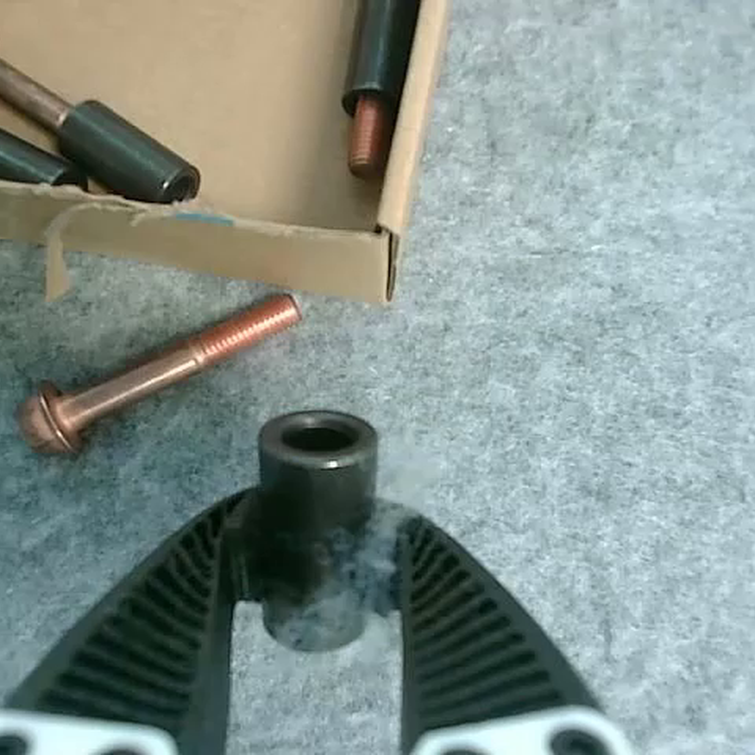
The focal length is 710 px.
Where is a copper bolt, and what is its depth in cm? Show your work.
Location: (54, 417)
Opposite edges: (26, 437), (242, 311)
Apparent span = sqrt((242 - 26)^2 + (437 - 311)^2) = 250 px
Actual span: about 6.2 cm
Distance from the camera = focal length * actual span / apparent span = 710 * 6.2 / 250 = 17.6 cm
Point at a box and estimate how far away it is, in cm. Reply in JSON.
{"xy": [233, 82], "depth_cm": 20.5}
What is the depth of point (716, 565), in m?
0.177
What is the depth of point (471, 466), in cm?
18.4
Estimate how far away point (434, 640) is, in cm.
9.3
